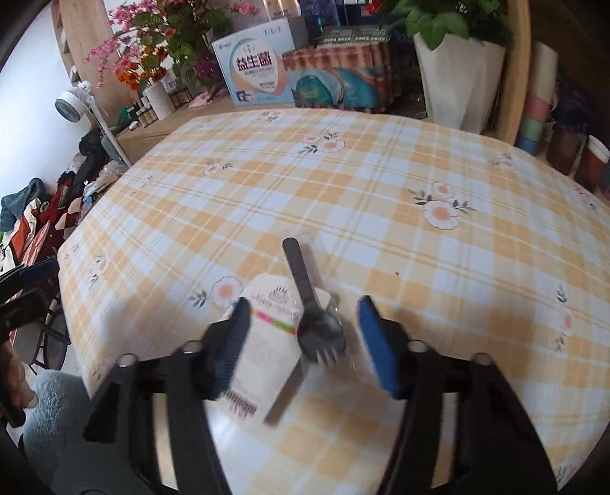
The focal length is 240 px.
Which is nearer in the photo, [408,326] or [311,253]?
[408,326]

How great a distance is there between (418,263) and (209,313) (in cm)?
17.6

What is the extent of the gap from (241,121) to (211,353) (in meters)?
0.48

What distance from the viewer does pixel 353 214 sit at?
0.22m

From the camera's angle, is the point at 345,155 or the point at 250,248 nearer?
the point at 250,248

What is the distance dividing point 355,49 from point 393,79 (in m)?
0.13

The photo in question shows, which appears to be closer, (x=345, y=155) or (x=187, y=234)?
(x=187, y=234)

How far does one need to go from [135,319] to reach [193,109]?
93.3cm

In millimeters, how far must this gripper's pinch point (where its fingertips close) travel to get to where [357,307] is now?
50

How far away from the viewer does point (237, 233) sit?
0.754 feet

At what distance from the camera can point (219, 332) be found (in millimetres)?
86

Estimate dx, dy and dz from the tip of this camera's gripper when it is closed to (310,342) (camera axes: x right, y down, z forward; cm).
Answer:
(0.2, 2.5, 0.8)

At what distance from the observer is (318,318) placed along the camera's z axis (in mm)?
148

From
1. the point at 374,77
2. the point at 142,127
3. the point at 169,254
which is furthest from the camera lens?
the point at 142,127

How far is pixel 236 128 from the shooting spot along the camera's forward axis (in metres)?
0.41

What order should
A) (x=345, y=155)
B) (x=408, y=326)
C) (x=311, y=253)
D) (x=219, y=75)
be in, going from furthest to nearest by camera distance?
1. (x=219, y=75)
2. (x=345, y=155)
3. (x=311, y=253)
4. (x=408, y=326)

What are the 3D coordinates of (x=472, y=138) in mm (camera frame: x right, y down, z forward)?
(259, -164, 270)

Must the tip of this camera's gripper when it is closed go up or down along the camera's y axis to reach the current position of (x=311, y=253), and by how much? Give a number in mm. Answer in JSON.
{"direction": "up", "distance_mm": 28}

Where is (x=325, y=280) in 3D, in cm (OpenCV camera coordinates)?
(1.5, 2.8, 18.1)

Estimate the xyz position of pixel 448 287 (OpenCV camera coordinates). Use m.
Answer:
(0.110, 0.033, 0.155)

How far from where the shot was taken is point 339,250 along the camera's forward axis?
19.5cm

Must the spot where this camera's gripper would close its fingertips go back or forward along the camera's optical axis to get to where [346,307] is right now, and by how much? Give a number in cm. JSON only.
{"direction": "forward", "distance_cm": 3.5}

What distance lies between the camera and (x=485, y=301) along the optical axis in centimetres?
13.9

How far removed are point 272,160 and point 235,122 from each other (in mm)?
228

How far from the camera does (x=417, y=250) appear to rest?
0.592 ft

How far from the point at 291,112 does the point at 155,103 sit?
90.7 centimetres

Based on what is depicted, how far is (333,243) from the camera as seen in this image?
0.20 m
